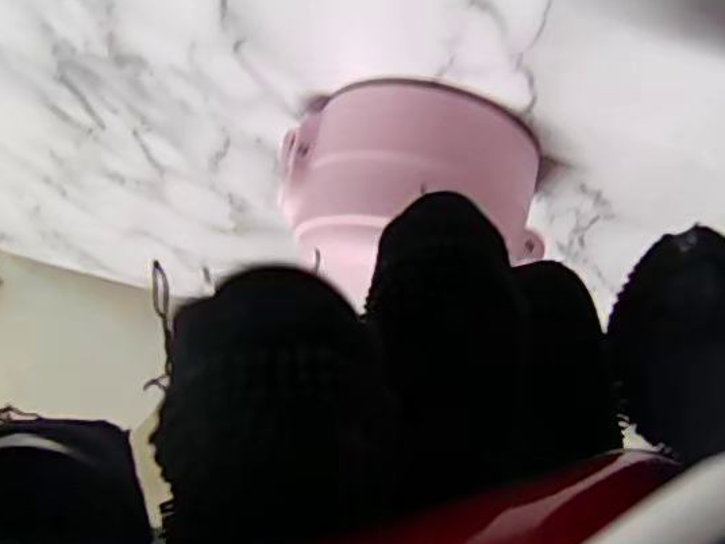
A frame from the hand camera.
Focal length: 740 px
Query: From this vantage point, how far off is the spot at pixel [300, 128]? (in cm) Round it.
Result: 21 centimeters
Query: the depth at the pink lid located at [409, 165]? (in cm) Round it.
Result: 18 centimeters
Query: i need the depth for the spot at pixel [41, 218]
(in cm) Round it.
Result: 40 centimeters
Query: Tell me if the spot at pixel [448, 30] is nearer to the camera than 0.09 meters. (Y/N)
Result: N
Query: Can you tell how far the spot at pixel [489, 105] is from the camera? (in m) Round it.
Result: 0.19 meters
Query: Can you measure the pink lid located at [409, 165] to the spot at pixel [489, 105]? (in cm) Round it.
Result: 3 centimeters
